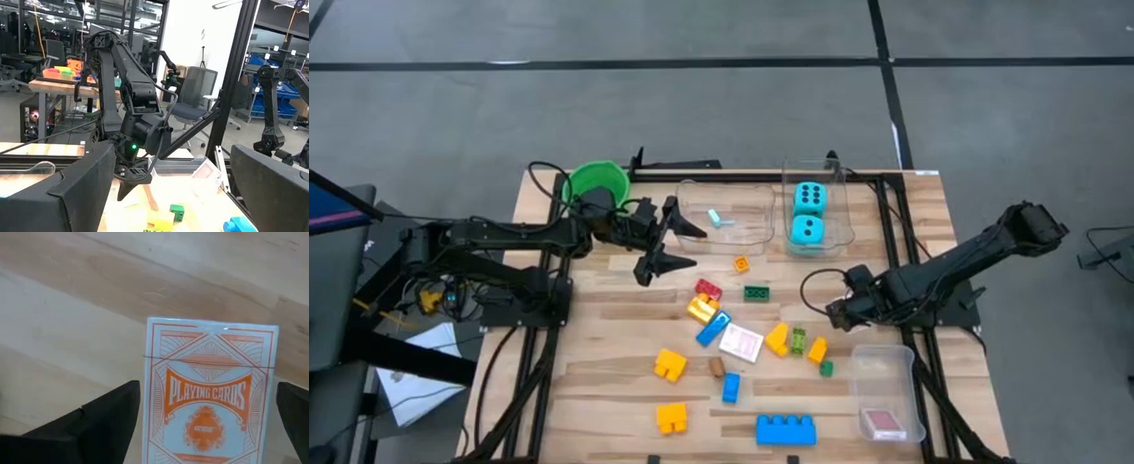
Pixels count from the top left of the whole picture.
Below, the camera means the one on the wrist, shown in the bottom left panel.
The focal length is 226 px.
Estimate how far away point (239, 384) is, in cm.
11.0
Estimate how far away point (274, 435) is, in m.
0.139
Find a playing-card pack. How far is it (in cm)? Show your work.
Pixel: (208, 365)
Edge pixels: (144, 396), (269, 403)
Size in pixels = sqrt((269 - 144)**2 + (403 - 396)**2) = 125 px
Physical size ~ 6.3 cm
Distance from the camera = focal length * physical size / size in pixels = 226 * 6.3 / 125 = 11.4 cm
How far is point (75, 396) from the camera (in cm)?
14.1
